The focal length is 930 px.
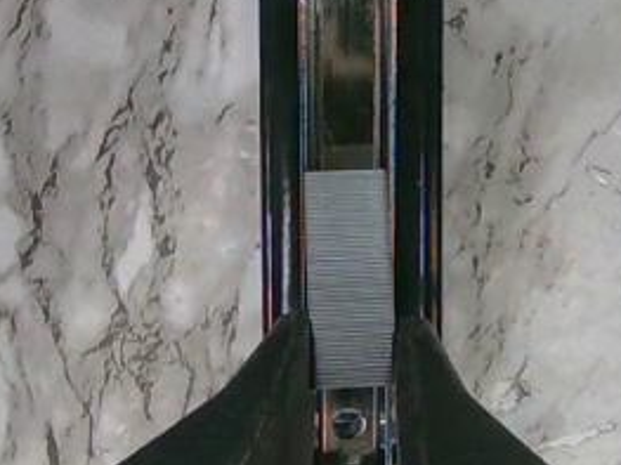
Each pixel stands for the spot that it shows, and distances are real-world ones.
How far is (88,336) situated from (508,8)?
108 millimetres

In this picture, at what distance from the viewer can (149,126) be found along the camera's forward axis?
0.606 ft

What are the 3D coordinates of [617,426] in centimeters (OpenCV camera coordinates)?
(6.7, 4.2, 19.7)

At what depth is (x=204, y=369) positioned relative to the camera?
0.20 meters

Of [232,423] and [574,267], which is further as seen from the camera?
[574,267]

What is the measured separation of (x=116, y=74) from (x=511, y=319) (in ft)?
0.31

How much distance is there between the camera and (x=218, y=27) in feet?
0.58

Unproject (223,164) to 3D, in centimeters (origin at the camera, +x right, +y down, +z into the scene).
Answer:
(-1.7, -1.4, 18.6)

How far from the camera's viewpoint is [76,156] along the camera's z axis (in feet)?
0.61

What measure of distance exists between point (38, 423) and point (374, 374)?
9.5 centimetres

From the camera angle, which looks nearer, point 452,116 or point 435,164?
point 435,164

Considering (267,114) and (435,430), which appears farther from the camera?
(267,114)

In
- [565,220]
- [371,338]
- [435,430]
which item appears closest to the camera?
[435,430]

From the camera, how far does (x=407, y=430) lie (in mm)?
97

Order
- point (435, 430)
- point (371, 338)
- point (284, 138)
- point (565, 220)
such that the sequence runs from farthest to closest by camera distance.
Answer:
point (565, 220), point (284, 138), point (371, 338), point (435, 430)

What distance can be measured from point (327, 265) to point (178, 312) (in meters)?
0.06

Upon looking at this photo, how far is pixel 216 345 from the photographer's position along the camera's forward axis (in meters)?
0.20

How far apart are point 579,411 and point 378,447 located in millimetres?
63

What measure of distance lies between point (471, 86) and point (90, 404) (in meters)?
0.10

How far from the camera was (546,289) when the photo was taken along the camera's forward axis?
0.619ft

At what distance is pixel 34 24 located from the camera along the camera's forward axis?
18.1 centimetres

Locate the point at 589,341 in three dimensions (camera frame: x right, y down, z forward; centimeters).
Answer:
(5.9, 2.3, 19.1)

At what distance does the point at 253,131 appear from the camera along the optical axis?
184 millimetres
